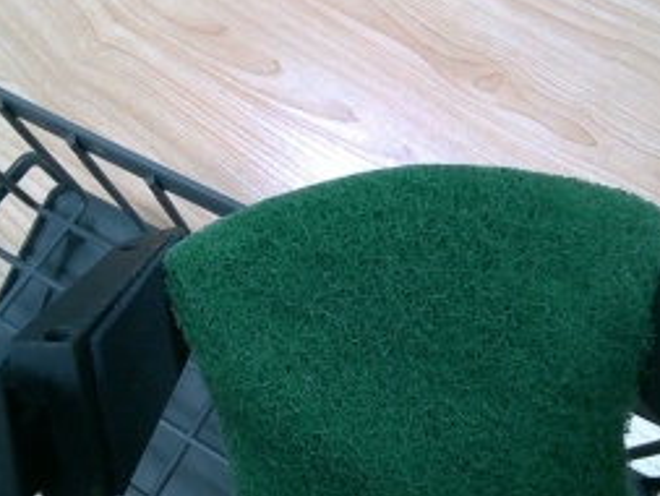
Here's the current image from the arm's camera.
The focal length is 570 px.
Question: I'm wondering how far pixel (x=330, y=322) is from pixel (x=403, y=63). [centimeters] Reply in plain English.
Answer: A string stretched from pixel (x=403, y=63) to pixel (x=330, y=322) would measure 22.9 cm.

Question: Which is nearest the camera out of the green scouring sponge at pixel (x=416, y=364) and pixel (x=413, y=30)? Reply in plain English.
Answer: In this photo, of the green scouring sponge at pixel (x=416, y=364) and pixel (x=413, y=30), the one closer to the camera is the green scouring sponge at pixel (x=416, y=364).

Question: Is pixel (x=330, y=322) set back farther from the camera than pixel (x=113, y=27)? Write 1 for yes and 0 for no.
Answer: 0

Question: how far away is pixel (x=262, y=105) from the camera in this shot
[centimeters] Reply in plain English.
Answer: From where the picture was taken, pixel (x=262, y=105) is about 27.9 cm away.

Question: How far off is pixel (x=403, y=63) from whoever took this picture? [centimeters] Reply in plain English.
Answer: Relative to the camera, pixel (x=403, y=63) sits at a depth of 28.2 cm.

